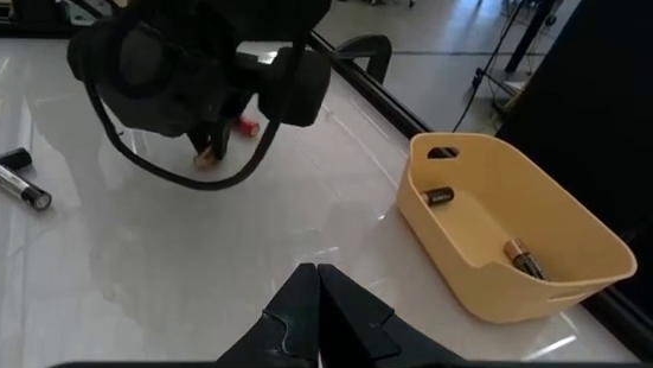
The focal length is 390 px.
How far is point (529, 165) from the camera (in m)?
0.309
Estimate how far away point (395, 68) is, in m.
2.836
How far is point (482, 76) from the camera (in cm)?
282.1
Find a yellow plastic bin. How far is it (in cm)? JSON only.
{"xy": [509, 205], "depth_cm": 32.3}
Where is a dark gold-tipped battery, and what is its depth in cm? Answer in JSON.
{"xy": [519, 255], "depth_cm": 30.1}
